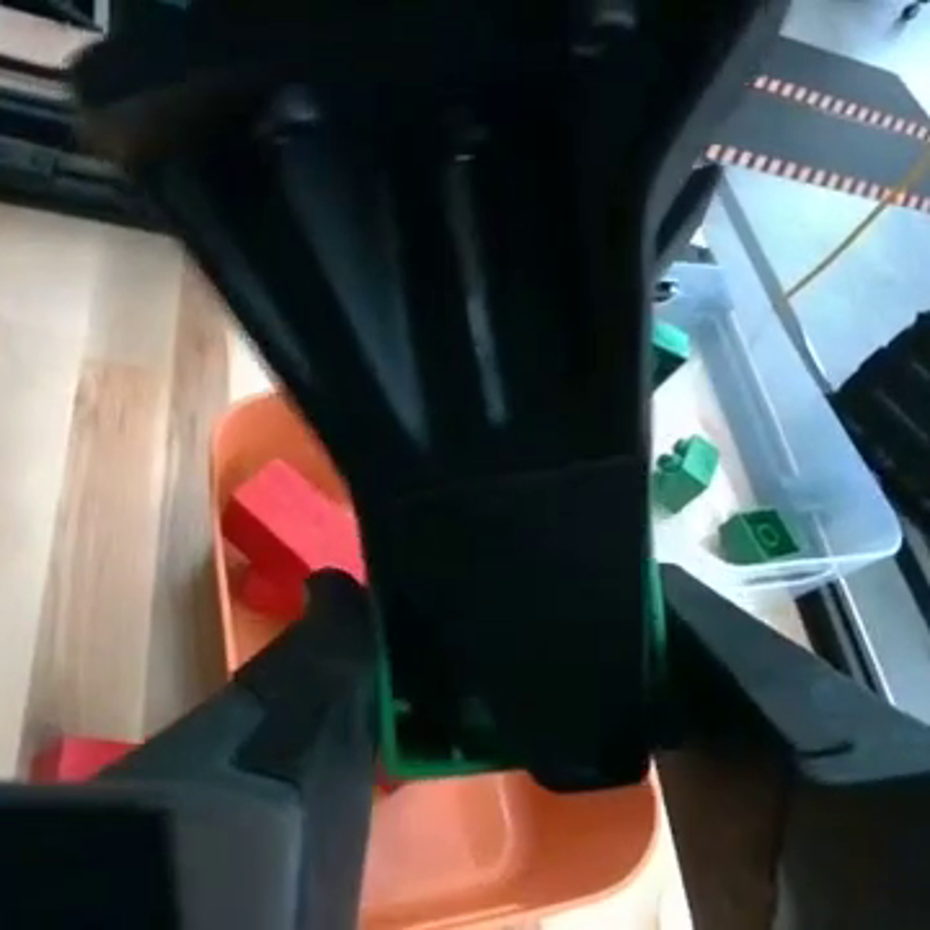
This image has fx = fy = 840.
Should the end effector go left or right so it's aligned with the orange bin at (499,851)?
right
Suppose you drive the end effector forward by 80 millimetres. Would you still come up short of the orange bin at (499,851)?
Yes
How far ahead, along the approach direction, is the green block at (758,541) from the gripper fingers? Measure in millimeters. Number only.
334
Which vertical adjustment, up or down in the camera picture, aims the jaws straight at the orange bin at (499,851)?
down
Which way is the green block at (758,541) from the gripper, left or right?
right
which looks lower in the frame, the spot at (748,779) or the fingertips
The spot at (748,779)
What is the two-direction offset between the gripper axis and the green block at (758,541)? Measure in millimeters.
right 190 / down 149
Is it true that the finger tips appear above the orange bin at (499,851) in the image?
Yes
